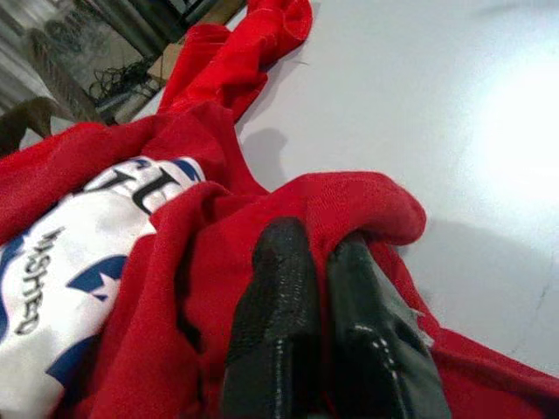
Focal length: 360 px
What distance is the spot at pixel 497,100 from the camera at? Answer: about 18.0cm
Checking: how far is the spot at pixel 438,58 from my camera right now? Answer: about 22.5cm
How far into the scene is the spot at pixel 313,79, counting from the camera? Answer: about 29.7cm
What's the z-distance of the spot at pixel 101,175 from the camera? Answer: about 16.4cm
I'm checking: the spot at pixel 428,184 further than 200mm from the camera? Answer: no
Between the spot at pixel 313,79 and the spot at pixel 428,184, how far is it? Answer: about 16.4cm
